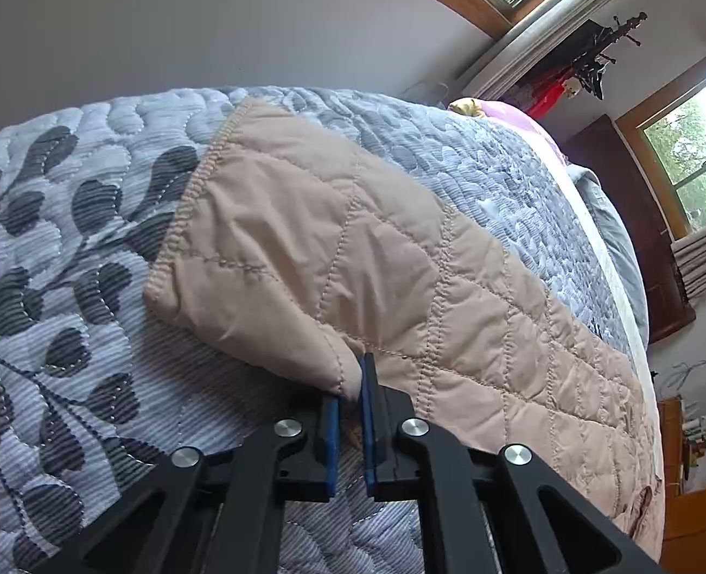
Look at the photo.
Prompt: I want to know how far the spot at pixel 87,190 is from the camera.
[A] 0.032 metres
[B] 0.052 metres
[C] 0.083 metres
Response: C

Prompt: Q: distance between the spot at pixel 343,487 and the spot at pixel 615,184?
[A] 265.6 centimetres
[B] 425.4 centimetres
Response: A

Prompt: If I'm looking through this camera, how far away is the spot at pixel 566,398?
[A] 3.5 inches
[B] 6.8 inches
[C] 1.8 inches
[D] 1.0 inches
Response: B

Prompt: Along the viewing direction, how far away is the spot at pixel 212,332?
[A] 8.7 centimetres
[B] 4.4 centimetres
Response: A

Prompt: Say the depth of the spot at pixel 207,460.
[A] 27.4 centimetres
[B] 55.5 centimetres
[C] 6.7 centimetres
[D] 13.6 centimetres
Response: C

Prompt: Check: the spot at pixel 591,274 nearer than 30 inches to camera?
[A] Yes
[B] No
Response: A

